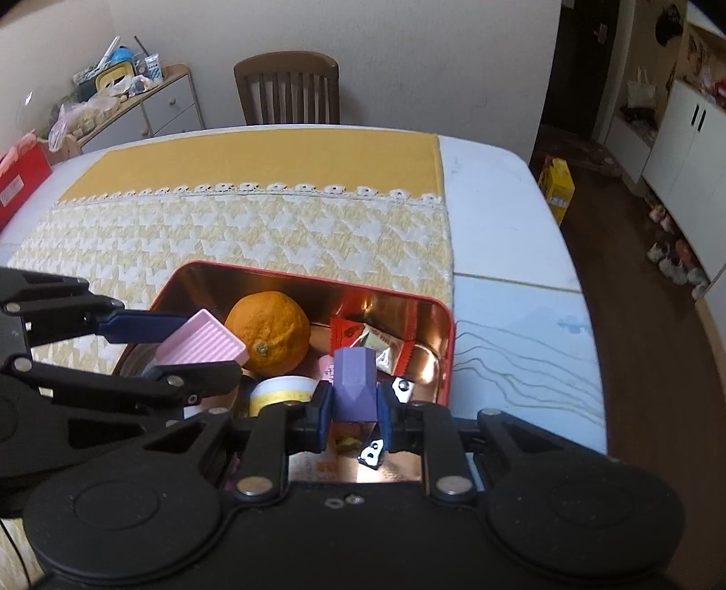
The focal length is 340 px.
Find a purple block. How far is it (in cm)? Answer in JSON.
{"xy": [354, 386], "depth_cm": 13.5}
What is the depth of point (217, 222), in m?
0.334
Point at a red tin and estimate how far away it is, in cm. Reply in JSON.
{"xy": [447, 345], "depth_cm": 16.9}
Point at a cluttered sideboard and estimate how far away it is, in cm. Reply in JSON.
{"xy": [150, 100], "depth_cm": 78.8}
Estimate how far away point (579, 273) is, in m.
1.261
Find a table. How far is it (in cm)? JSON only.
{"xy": [499, 218], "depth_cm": 32.4}
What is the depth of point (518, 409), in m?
0.207
